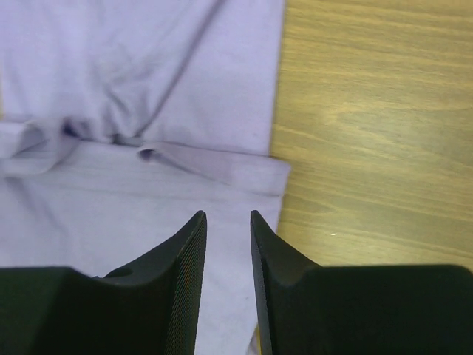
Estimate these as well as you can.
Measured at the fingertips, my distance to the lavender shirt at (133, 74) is 0.147 m.
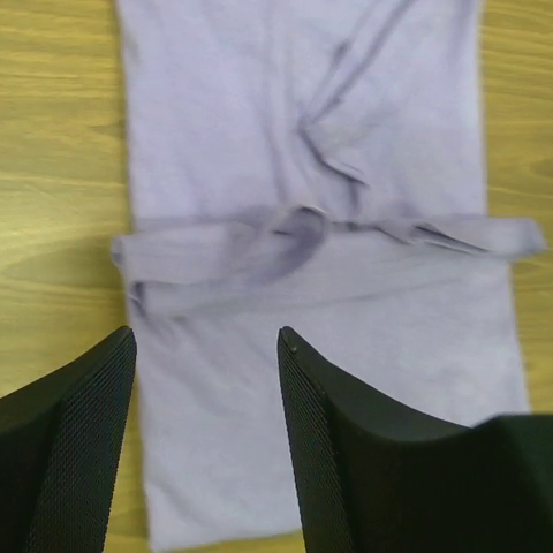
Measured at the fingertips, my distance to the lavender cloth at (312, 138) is 0.169 m.
